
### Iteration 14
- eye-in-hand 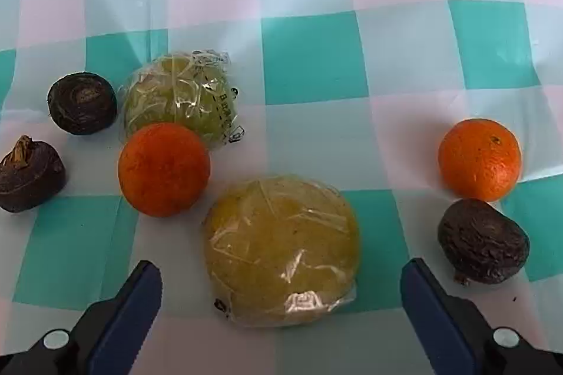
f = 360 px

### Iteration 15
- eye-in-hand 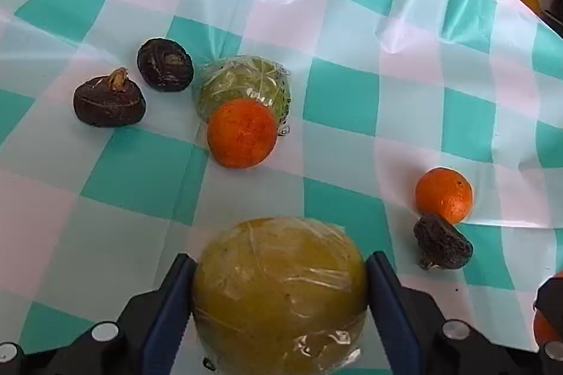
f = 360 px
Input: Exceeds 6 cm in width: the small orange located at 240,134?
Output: Nope.
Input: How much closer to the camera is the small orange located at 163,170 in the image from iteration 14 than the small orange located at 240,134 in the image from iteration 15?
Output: 5.3 cm.
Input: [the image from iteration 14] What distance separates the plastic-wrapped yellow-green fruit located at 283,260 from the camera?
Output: 11.4 cm.
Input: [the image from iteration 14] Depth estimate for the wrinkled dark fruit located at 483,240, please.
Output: 12.1 cm.
